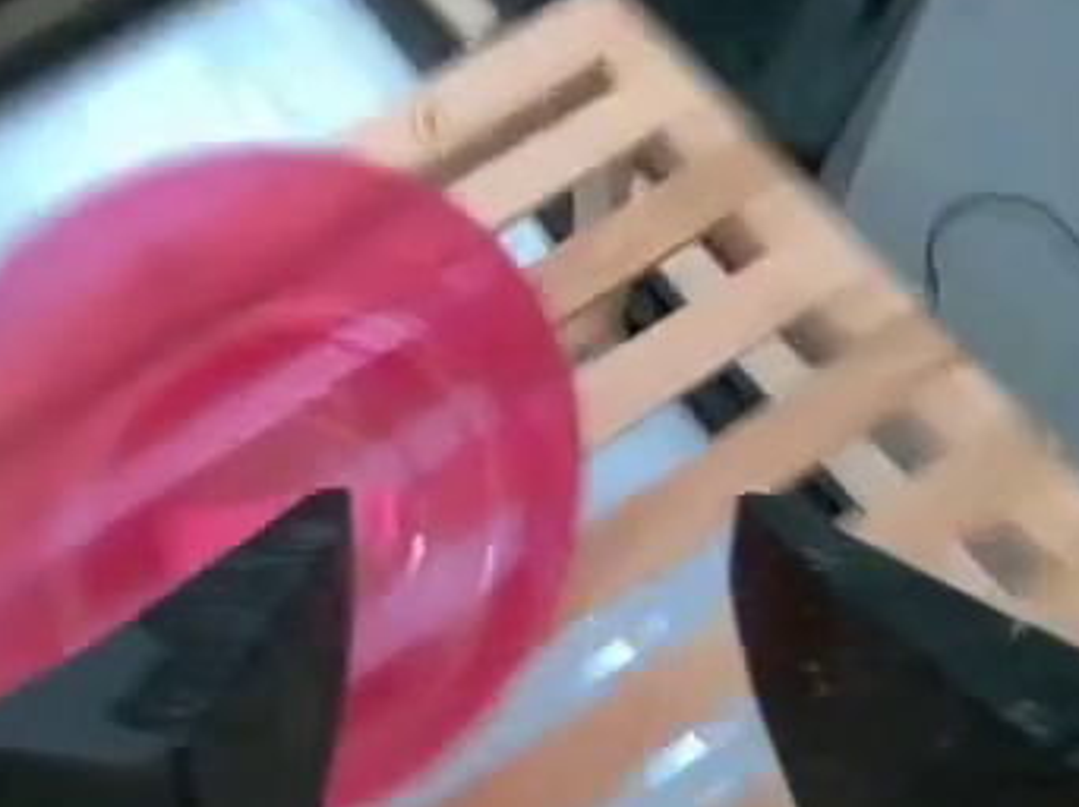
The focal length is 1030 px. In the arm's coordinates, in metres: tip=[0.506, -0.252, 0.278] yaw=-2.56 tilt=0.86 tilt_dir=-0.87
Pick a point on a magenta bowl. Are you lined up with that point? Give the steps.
Magenta bowl: pixel (235, 449)
Spot straight below the gripper: (583, 698)
Offset right in the image ≈ -0.068 m
Offset up in the image ≈ 0.049 m
Image right, in the arm's axes = (cos(yaw), sin(yaw)) = (cos(-2.56), sin(-2.56)) = (-0.836, -0.549)
Image up, in the arm's axes = (-sin(yaw), cos(yaw)) = (0.549, -0.836)
Move = offset right × image right + offset up × image up = -0.068 × (-0.836, -0.549) + 0.049 × (0.549, -0.836) = (0.084, -0.004) m
New position = tip + move = (0.506, -0.252) + (0.084, -0.004) = (0.590, -0.256) m
Distance to move = √(0.084² + (-0.004)²) = 0.084 m
Lined up (within 0.02 m)? 0.084 ≥ 0.02, so no
